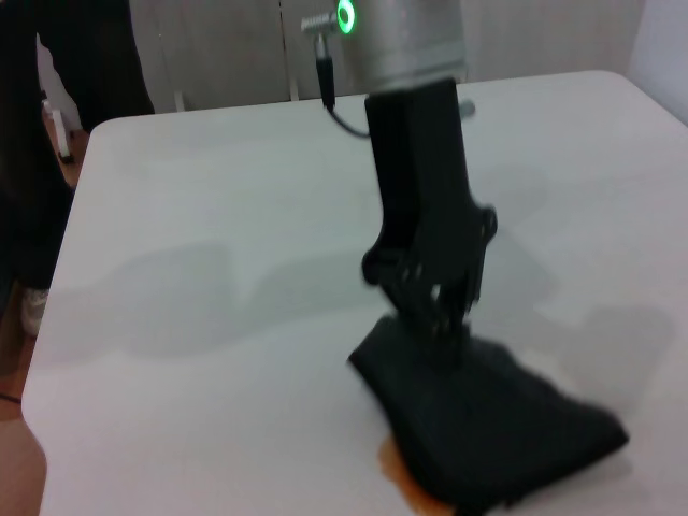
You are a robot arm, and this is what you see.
How far is the point at (569,310) from me, looking through this camera?
=> Roughly 18.1 in.
Judging from the image, how far is the point at (613,108) from the point at (431,432)?
=> Roughly 18.2 in.
Estimate the camera's range to the point at (651,85).
=> Roughly 28.2 in.
